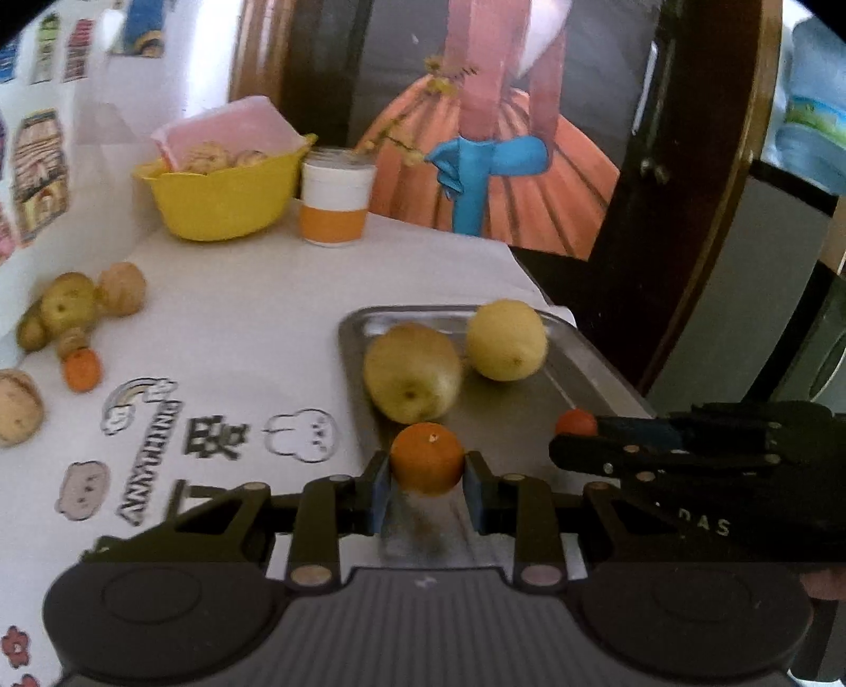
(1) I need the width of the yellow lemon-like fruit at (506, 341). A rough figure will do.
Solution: 6 centimeters
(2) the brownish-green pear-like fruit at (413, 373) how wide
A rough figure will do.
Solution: 6 centimeters
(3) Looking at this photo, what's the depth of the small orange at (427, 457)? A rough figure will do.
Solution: 14 centimeters
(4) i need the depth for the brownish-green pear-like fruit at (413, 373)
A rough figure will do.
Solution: 20 centimeters
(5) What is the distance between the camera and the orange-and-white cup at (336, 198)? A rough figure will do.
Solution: 39 centimeters
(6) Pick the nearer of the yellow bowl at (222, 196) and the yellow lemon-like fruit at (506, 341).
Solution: the yellow lemon-like fruit
